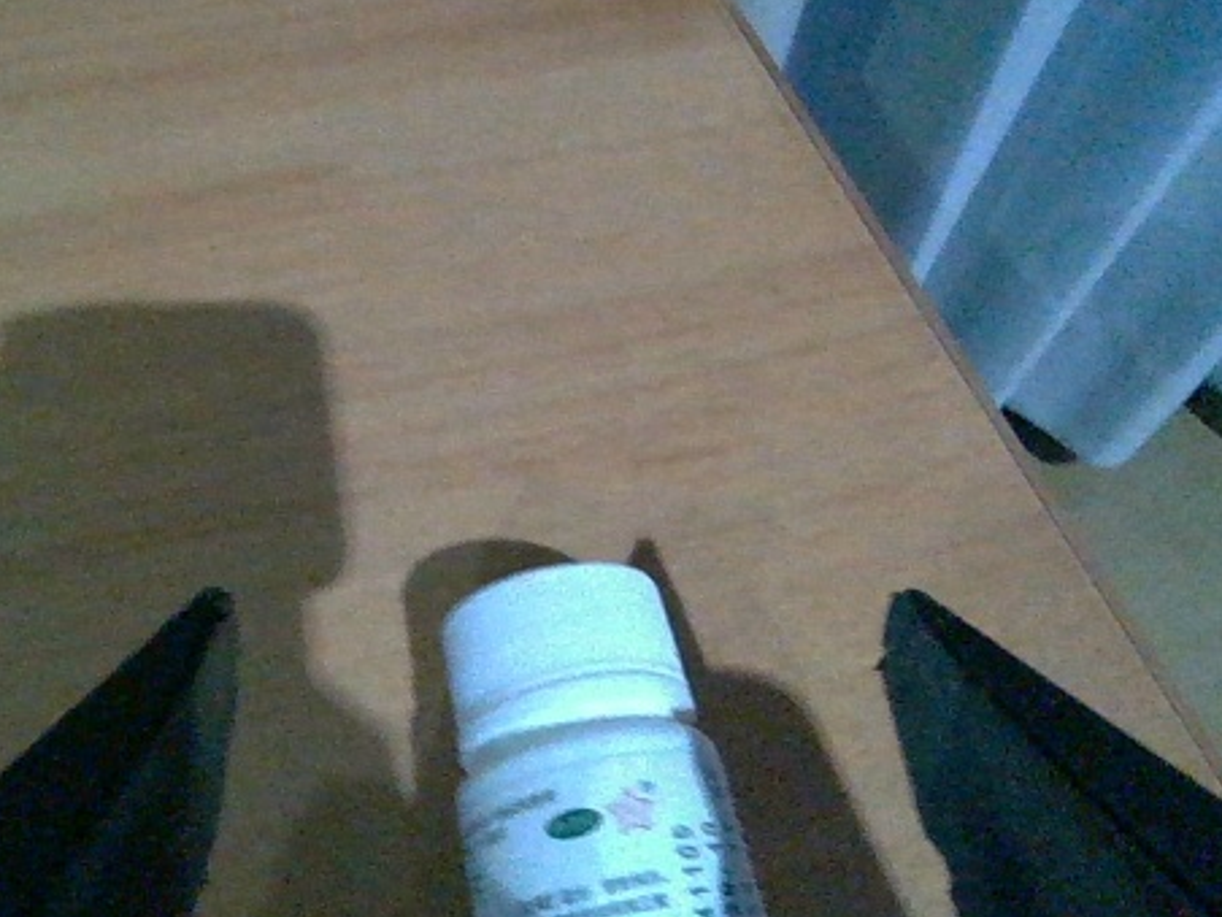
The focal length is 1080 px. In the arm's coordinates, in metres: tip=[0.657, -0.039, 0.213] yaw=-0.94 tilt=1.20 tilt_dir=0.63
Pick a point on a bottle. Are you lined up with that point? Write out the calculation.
Bottle: pixel (588, 812)
Spot straight below the gripper: (536, 725)
Error right in the picture ≈ 0.006 m
Error up in the picture ≈ -0.009 m
Picture right, in the arm's axes = (cos(yaw), sin(yaw)) = (cos(-0.94), sin(-0.94)) = (0.590, -0.808)
Picture up, in the arm's axes = (-sin(yaw), cos(yaw)) = (0.808, 0.590)
Move = error right × picture right + error up × picture up = 0.006 × (0.590, -0.808) + (-0.009) × (0.808, 0.590) = (-0.004, -0.010) m
New position = tip + move = (0.657, -0.039) + (-0.004, -0.010) = (0.653, -0.049) m
Distance to move = √((-0.004)² + (-0.010)²) = 0.011 m
Lined up (within 0.02 m)? 0.011 < 0.02, so yes
